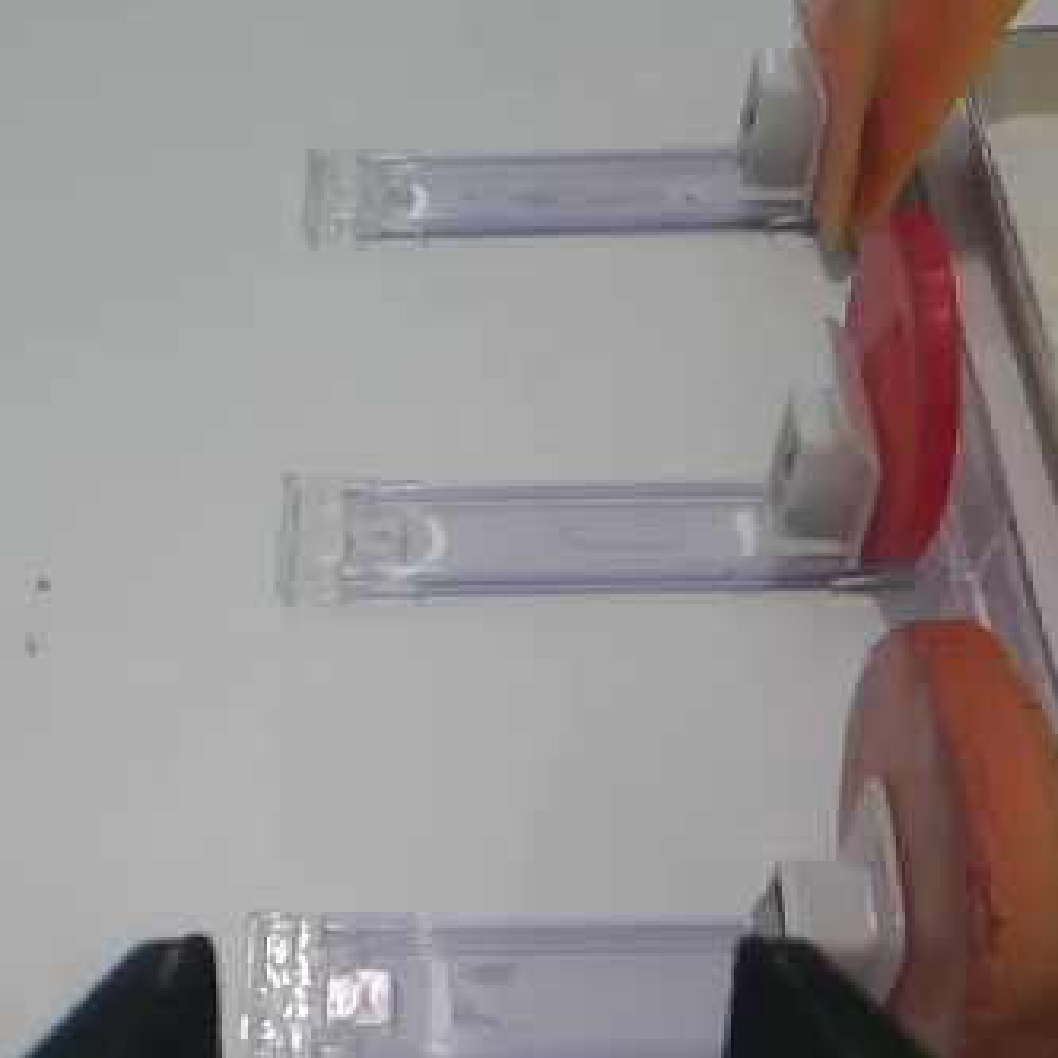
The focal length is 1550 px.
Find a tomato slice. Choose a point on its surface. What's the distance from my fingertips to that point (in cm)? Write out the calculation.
Where the fingertips would meet: at (474, 999), depth ≈ 12.1 cm
Tomato slice: at (907, 293), depth ≈ 34.3 cm
Ahead = object depth - fingertip depth = 34.3 - 12.1 = 22.2 cm
Right of the fingertips ≈ 9.7 cm
Down from the fingertips ≈ -10.4 cm
Straight-line distance = sqrt(ahead^2 + right^2 + down^2) = sqrt(22.2^2 + 9.7^2 + (-10.4)^2) = 26.4 cm
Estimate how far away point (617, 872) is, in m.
0.35
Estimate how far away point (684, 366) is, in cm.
43.9
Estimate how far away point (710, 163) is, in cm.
48.9
